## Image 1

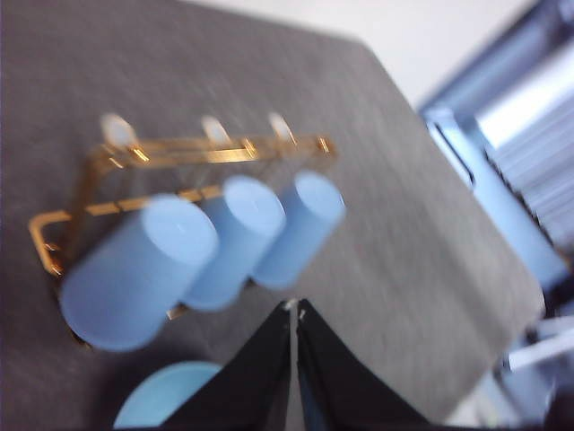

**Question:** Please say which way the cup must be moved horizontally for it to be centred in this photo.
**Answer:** right

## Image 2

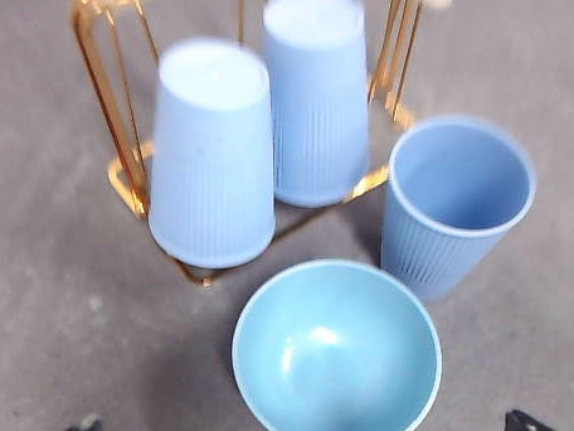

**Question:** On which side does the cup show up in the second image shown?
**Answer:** right

